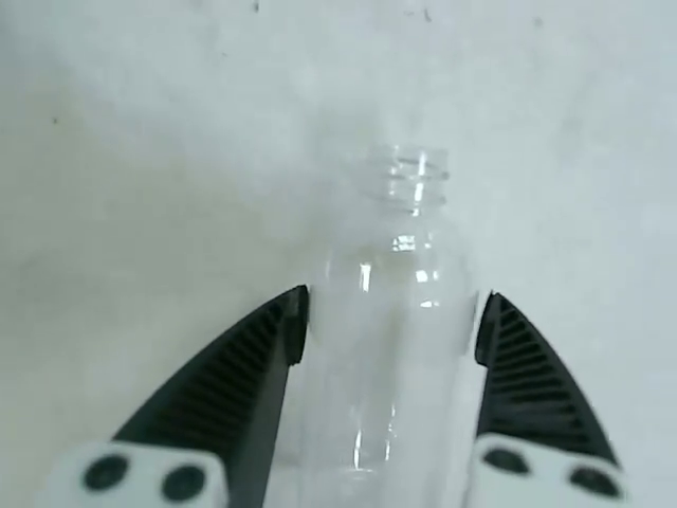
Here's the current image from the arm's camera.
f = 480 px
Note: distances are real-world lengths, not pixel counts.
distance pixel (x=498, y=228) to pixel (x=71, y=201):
4.9in.
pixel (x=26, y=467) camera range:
5.6in.
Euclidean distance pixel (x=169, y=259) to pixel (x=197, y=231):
0.4in.
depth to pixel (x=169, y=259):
5.3in.
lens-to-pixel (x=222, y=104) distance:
5.1in.
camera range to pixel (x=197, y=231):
5.3in.
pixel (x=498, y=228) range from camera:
6.0in.
